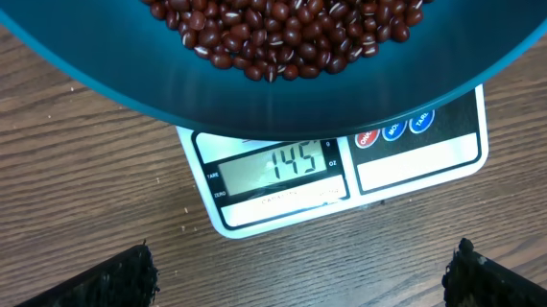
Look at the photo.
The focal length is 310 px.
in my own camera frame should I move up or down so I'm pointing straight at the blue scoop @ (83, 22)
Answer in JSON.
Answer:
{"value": "up"}
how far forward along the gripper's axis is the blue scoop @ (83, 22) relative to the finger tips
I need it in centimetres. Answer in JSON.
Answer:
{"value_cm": 2.2}
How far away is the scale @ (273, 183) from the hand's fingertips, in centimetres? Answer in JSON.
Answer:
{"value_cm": 7.0}
